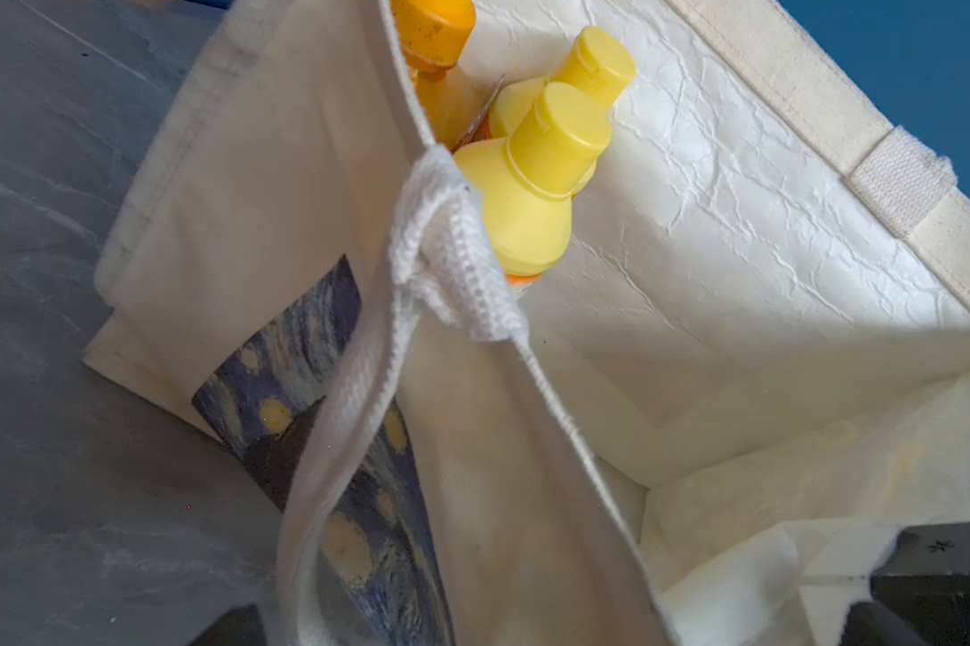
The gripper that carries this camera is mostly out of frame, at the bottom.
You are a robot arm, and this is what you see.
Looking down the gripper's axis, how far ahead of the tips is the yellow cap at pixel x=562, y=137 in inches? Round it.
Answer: Roughly 6 inches
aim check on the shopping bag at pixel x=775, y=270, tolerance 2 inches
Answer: No
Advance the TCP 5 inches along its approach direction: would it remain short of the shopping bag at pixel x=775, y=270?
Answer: Yes
